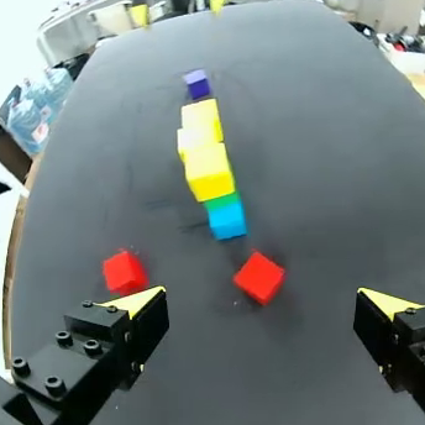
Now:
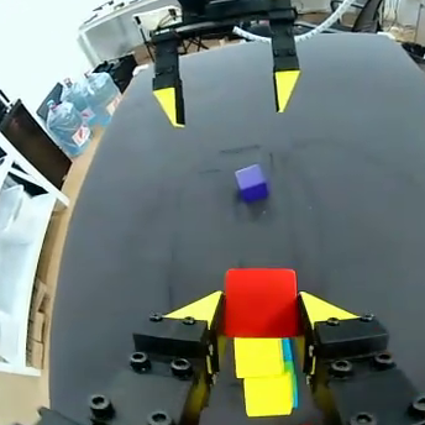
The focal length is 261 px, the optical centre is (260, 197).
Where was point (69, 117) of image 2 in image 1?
[29, 115]
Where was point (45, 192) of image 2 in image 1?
[9, 188]
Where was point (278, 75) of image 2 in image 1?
out of view
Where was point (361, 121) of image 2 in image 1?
[288, 47]
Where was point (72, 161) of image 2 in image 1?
[32, 159]
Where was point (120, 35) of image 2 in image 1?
[75, 37]
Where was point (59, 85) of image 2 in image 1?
[18, 88]
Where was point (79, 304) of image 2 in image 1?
[46, 207]
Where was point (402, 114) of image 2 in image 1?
[323, 42]
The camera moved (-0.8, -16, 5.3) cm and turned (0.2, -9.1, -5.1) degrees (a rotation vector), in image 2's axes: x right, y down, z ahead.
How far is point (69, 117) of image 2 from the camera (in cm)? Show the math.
Match in image 1: (29, 115)
Lens distortion: too large to triangulate
Depth: about 146.4 cm
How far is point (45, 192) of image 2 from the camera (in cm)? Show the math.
Match in image 1: (9, 188)
Lens distortion: too large to triangulate
Depth: about 129.8 cm
